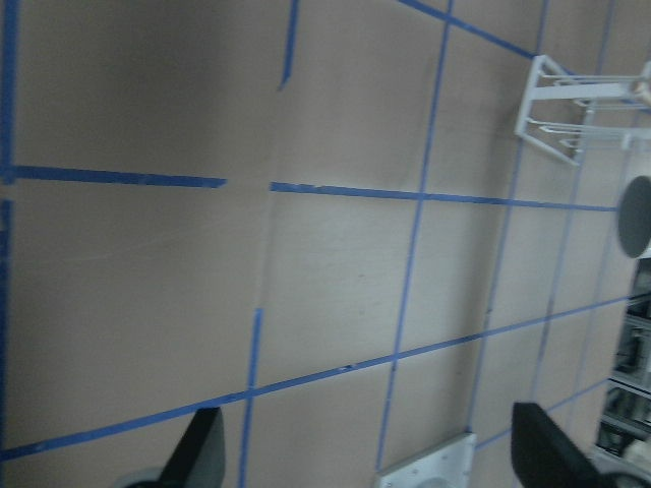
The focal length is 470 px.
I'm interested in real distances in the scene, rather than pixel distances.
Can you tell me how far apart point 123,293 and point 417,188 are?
0.40 meters

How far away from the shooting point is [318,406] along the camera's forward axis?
61.5cm

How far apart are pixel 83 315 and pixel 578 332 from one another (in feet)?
3.53

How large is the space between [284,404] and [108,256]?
0.28 meters

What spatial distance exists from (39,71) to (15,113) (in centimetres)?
3.7

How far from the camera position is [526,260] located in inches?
35.09

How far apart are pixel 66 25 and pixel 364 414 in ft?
1.89

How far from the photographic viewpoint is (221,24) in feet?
1.45

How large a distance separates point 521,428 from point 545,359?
3.284ft

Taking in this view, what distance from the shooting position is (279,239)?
52.7 cm

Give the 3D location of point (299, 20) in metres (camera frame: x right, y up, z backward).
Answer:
(-0.030, 0.235, -0.492)

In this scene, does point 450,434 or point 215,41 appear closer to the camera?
point 215,41

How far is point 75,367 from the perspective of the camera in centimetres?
41.6

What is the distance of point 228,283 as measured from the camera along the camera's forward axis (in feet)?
1.63

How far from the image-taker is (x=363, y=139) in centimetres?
57.9

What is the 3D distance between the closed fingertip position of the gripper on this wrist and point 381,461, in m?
0.63

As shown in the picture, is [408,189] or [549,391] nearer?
[408,189]

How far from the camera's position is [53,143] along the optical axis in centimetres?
37.4

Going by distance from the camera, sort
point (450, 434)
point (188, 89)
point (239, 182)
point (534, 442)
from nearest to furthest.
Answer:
point (534, 442) < point (188, 89) < point (239, 182) < point (450, 434)

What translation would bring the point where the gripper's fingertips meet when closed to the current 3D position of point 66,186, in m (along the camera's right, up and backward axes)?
(-0.226, 0.106, -0.225)

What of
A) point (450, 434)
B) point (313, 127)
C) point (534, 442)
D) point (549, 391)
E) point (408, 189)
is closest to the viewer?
point (534, 442)

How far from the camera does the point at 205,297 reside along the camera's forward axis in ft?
1.58

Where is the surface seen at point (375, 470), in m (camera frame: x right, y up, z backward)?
(0.072, -0.342, -0.718)

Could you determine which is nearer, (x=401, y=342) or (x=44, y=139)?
(x=44, y=139)

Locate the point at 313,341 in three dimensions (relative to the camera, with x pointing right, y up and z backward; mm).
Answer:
(-18, -119, -589)

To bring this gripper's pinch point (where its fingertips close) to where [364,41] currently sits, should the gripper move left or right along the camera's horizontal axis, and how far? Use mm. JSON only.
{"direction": "right", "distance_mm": 30}

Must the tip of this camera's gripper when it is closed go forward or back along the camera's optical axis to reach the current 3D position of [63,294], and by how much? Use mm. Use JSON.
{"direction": "forward", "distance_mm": 239}
